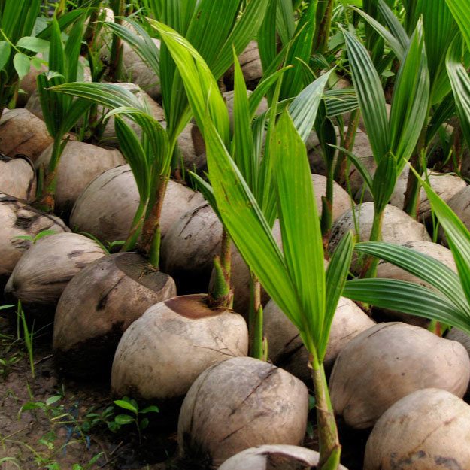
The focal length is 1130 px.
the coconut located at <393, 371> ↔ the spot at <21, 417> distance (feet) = 2.0
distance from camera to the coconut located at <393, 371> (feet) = 5.5
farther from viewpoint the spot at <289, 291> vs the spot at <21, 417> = spot at <21, 417>
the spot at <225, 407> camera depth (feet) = 5.3
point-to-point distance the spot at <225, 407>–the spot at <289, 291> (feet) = 0.9
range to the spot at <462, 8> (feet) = 5.4
